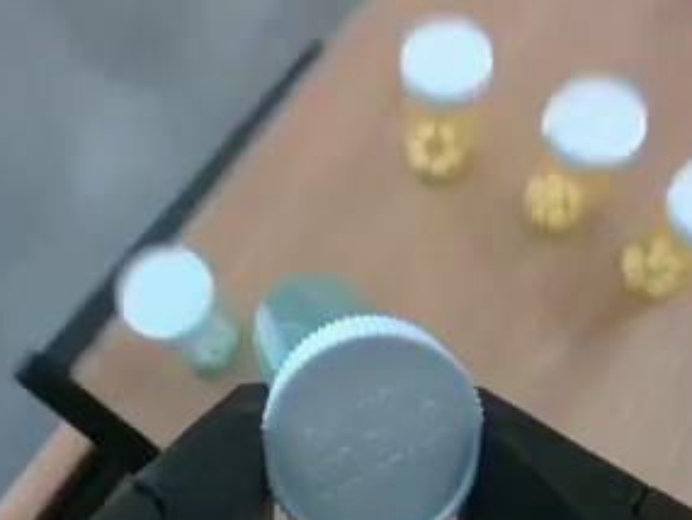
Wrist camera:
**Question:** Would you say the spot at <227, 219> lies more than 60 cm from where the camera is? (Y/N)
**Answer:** N

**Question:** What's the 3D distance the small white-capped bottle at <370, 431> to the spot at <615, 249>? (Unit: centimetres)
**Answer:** 20.6 cm

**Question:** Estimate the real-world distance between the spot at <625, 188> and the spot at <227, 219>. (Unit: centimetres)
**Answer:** 14.0 cm

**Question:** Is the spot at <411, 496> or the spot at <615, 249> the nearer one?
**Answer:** the spot at <411, 496>

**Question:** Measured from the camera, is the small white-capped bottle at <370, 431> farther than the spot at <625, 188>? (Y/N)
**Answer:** N

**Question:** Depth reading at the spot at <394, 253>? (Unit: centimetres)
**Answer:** 27.6 cm

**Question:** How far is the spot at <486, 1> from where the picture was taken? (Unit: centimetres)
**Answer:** 30.6 cm

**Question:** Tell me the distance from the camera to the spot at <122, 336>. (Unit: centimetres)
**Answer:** 27.0 cm

